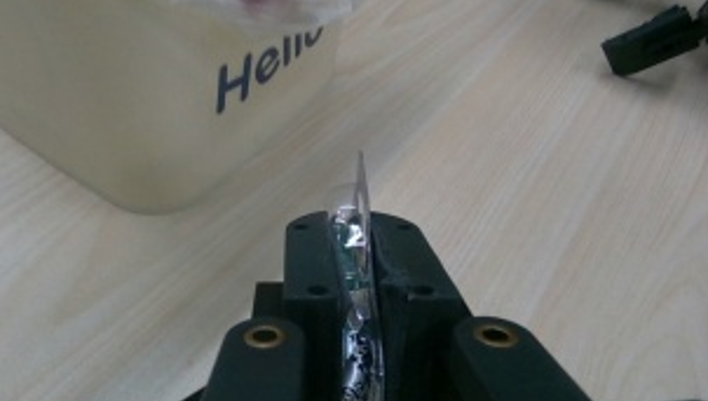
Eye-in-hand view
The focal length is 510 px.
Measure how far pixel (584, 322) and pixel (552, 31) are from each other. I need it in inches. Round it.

8 inches

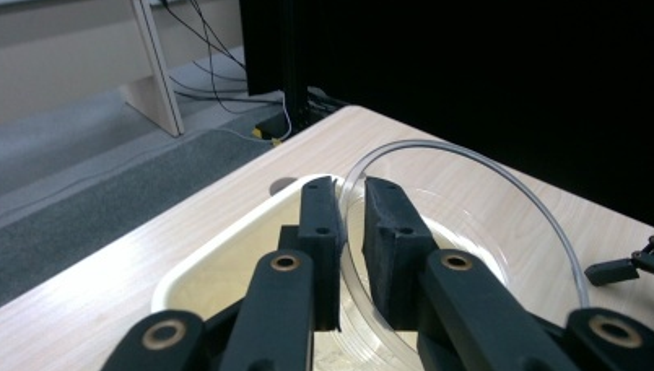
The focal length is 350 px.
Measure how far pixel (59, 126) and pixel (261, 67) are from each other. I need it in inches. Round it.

44 inches

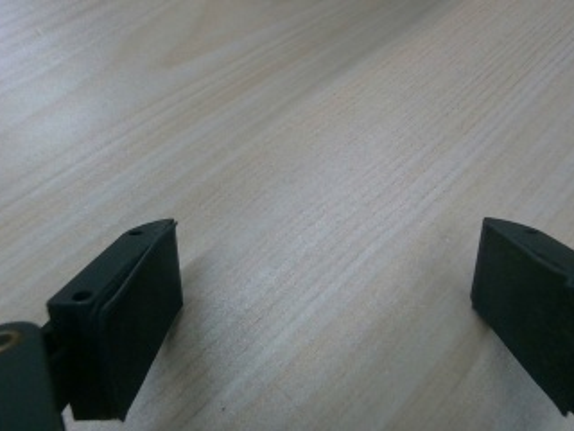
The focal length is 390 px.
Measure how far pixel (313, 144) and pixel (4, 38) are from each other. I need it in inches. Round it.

5 inches

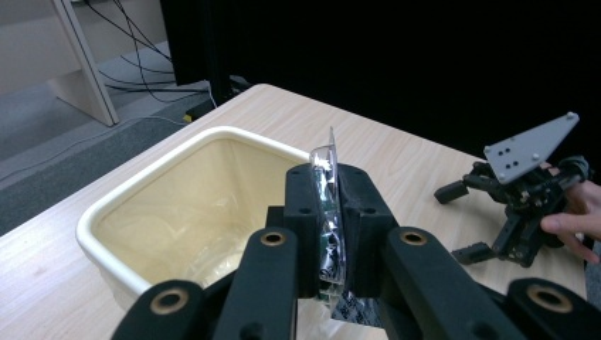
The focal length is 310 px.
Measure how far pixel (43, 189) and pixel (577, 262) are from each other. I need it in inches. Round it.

67 inches

